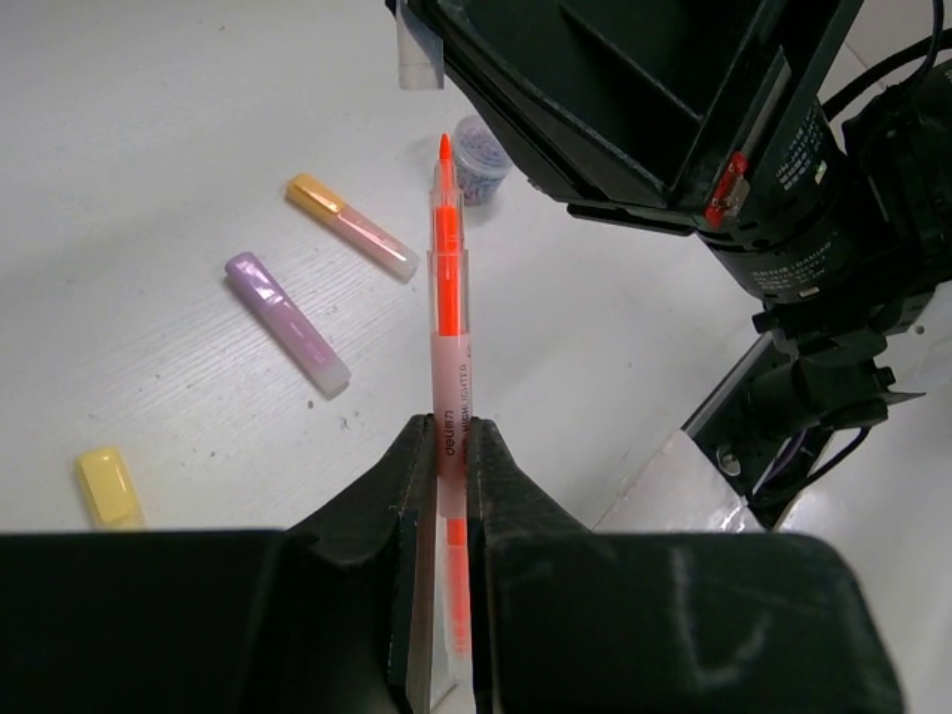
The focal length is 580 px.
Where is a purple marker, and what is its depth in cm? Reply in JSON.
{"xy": [249, 275], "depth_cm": 41.2}
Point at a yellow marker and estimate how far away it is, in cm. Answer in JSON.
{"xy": [110, 499], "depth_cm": 33.2}
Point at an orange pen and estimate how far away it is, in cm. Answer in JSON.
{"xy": [448, 256], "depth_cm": 12.7}
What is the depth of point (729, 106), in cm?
15.3
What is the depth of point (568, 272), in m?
0.546
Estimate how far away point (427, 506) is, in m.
0.089
